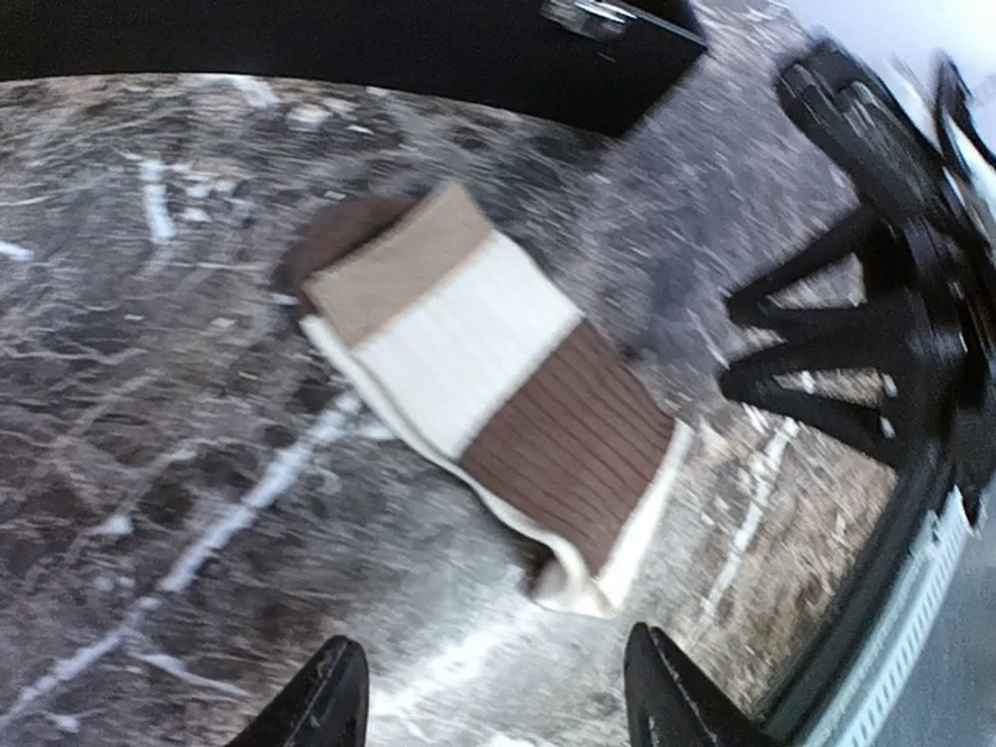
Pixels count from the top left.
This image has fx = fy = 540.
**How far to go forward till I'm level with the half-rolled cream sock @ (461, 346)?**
109 mm

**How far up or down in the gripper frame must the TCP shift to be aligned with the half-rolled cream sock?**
Up: 19 mm

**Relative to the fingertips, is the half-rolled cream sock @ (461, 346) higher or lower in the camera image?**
Higher

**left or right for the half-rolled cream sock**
Left

